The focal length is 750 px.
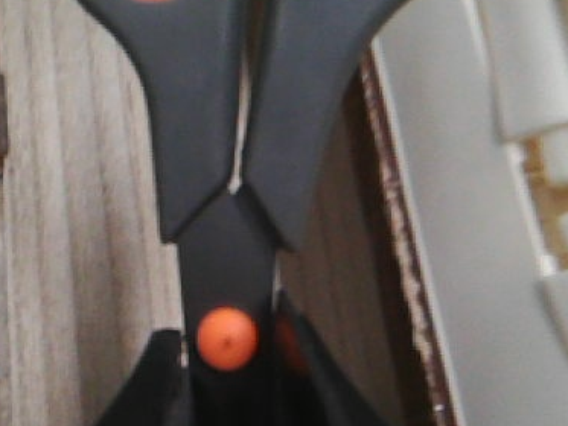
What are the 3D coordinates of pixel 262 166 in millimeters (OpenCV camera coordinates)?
(-3, -7, 111)

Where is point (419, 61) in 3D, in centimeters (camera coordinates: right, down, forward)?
(3.6, -4.1, 20.3)

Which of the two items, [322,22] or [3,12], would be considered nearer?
[322,22]

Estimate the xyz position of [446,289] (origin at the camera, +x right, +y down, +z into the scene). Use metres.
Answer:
(0.040, 0.019, 0.193)

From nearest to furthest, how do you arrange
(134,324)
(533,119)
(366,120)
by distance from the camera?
(533,119)
(366,120)
(134,324)

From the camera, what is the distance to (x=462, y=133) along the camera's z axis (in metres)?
0.192

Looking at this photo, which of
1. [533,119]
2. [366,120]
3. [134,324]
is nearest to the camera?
[533,119]

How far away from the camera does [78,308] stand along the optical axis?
0.227 m

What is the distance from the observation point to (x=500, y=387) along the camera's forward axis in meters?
0.180

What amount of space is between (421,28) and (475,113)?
3.1 cm

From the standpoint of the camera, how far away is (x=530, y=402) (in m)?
0.174

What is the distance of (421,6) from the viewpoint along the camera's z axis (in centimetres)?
20.4

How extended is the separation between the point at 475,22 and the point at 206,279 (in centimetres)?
11.4

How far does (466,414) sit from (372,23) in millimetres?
113

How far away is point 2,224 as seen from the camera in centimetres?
17.4

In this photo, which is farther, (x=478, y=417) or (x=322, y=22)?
(x=478, y=417)

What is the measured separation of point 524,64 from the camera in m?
0.179

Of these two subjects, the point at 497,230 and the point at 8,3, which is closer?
the point at 497,230

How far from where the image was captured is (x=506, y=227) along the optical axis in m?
0.181

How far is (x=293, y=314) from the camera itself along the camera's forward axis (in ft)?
0.375

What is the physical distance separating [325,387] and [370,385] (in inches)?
4.60

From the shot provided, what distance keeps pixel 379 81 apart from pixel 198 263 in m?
0.117

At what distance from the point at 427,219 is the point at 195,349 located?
0.102 metres
